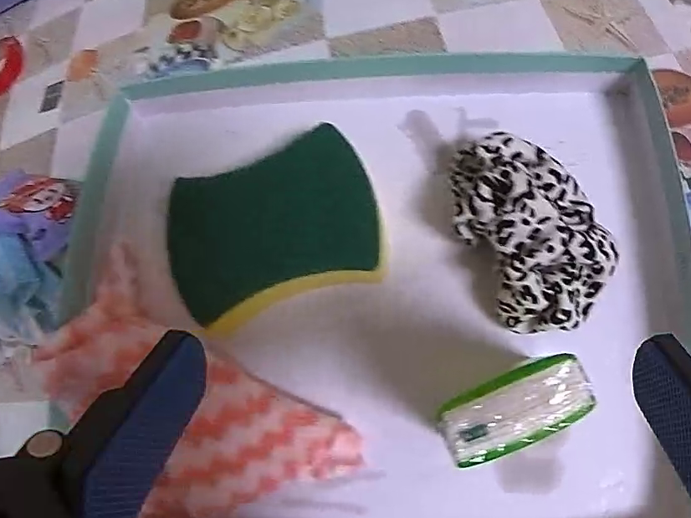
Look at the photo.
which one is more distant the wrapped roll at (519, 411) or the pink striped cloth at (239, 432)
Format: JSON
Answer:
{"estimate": "pink striped cloth"}
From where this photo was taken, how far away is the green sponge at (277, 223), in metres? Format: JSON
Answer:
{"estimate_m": 0.214}
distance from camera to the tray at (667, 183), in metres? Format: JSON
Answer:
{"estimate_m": 0.218}
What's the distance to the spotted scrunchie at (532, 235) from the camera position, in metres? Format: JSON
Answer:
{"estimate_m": 0.199}
